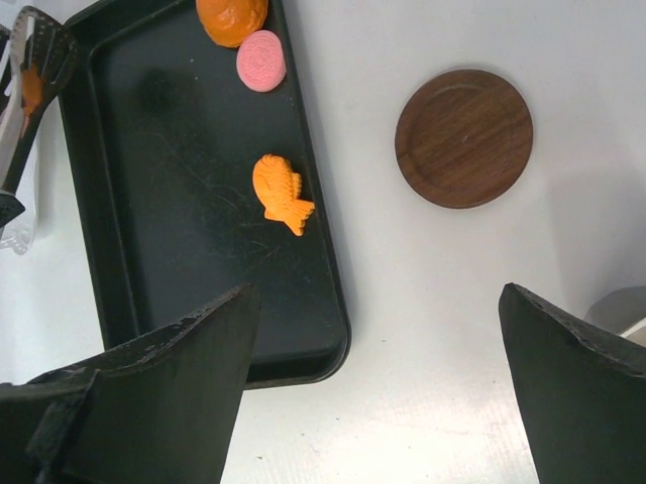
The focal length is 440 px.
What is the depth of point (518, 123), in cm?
26.8
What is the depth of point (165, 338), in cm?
9.4
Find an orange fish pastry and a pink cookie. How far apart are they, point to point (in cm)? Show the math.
Orange fish pastry: pixel (290, 211), depth: about 32.1 cm
Pink cookie: pixel (259, 50), depth: about 32.8 cm
Difference across the image: about 12.5 cm
Depth difference = 32.8 - 32.1 = 0.7 cm
Total distance = sqrt(difference across the image^2 + depth difference^2) = sqrt(12.5^2 + 0.7^2) = 12.5 cm
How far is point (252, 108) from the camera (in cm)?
34.2
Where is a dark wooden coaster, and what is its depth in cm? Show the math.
Position in the image: (464, 121)
Edge pixels: (464, 70), (464, 208)
Span in the image = 208 - 70 = 138 px
True span: about 8.8 cm
Distance from the camera = focal length * true span / span in the image = 440 * 8.8 / 138 = 28.1 cm
